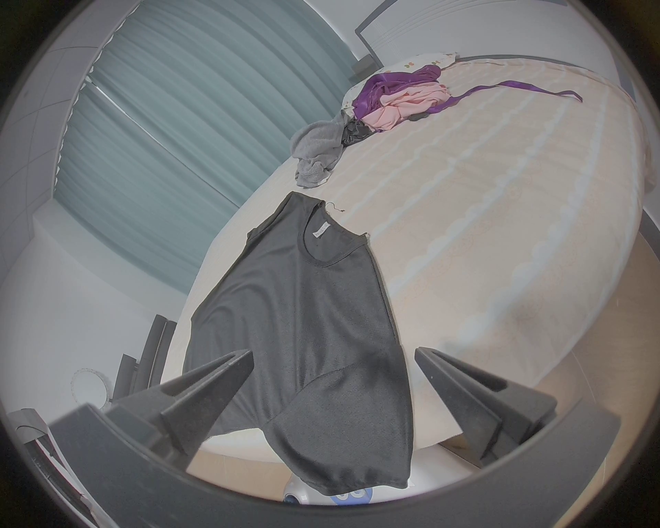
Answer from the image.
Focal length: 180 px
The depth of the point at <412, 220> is 0.195 m.
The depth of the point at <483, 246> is 0.127 m.
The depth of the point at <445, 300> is 0.130 m.
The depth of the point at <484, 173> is 0.155 m.
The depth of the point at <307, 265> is 0.268 m.
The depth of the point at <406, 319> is 0.144 m.
